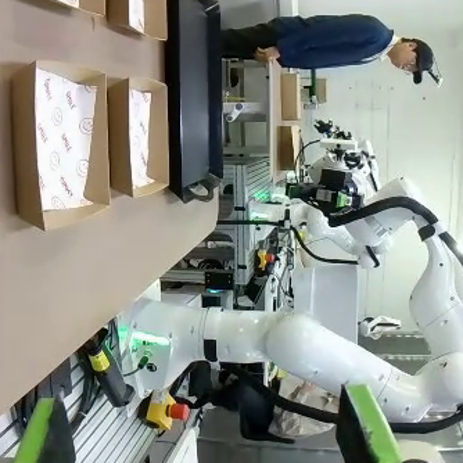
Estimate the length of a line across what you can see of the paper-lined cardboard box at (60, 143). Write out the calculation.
Physical span ≈ 15.6 cm
Edge pixels: (58, 62), (63, 226)
Span in pixels = √((63 − 58)² + (226 − 62)²) = 164 px
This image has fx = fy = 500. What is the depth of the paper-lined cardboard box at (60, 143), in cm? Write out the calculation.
Depth = focal length × physical span ÷ span in pixels = 500 × 15.6 ÷ 164 = 47.6 cm
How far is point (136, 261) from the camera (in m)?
0.704
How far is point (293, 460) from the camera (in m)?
4.150
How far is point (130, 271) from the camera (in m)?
0.682
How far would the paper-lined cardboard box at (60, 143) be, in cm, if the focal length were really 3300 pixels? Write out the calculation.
Depth = focal length × physical span ÷ span in pixels = 3300 × 15.6 ÷ 164 = 313.9 cm
